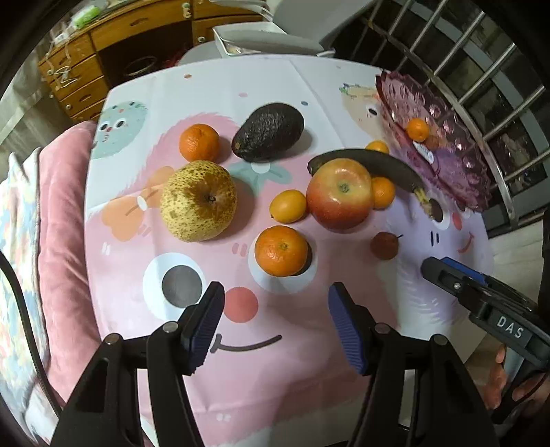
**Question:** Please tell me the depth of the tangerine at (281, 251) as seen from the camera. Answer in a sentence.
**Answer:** The distance from the camera to the tangerine at (281, 251) is 6.7 inches.

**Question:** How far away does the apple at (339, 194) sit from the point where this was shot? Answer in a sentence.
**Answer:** The apple at (339, 194) has a depth from the camera of 6.8 inches.

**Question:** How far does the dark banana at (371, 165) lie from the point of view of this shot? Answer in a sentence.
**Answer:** The dark banana at (371, 165) has a depth from the camera of 8.3 inches.

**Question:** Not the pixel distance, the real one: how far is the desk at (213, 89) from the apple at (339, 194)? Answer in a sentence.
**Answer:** The apple at (339, 194) lies at a distance from the desk at (213, 89) of about 9.5 inches.

